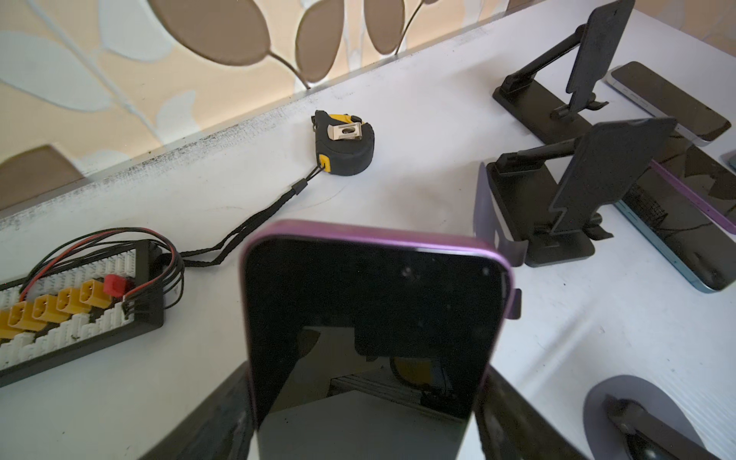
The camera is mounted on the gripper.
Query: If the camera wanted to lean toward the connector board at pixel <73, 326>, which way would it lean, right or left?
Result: left
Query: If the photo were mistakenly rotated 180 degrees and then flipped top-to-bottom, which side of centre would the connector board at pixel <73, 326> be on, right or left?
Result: right
